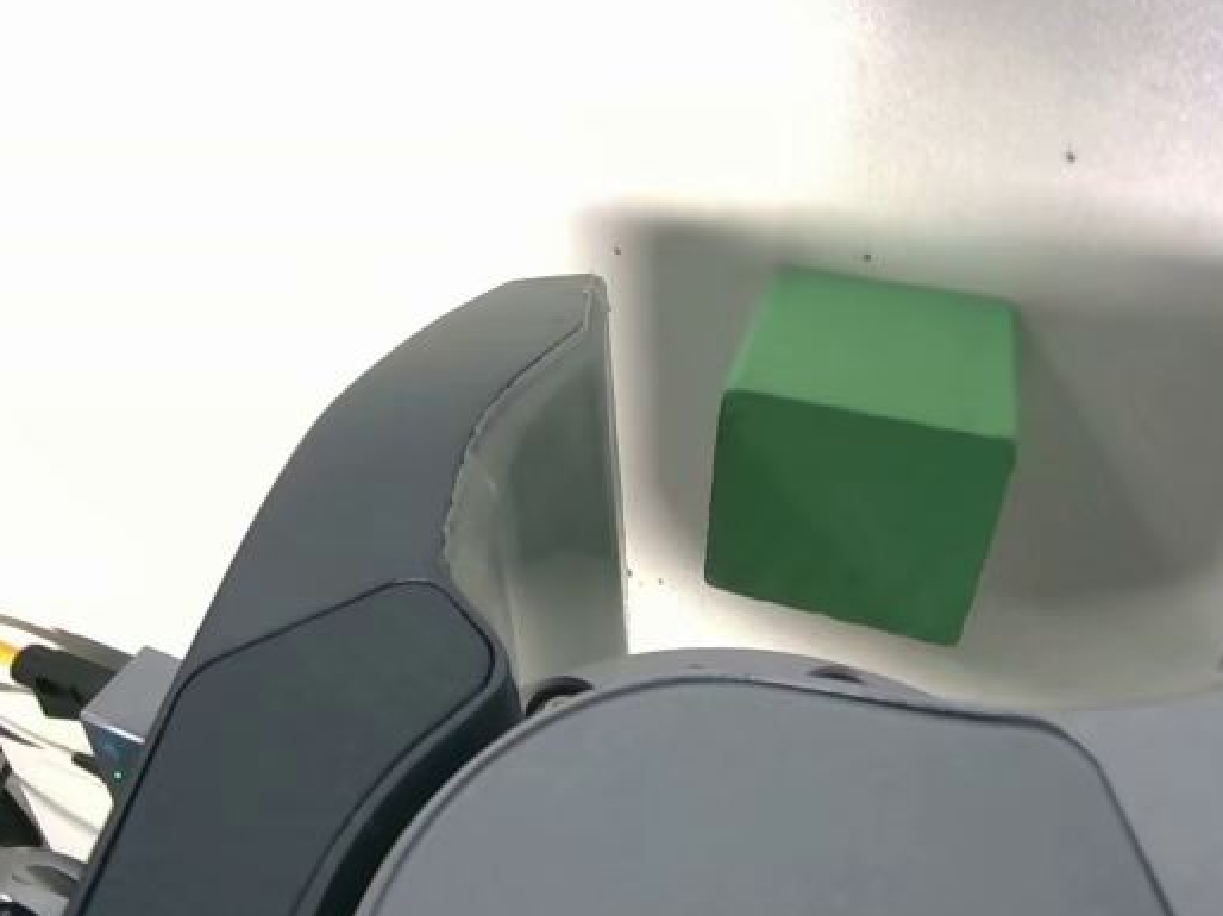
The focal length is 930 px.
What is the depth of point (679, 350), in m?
0.178
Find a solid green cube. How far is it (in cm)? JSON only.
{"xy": [869, 427], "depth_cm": 12.3}
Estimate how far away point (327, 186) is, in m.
0.186
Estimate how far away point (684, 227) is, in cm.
16.4
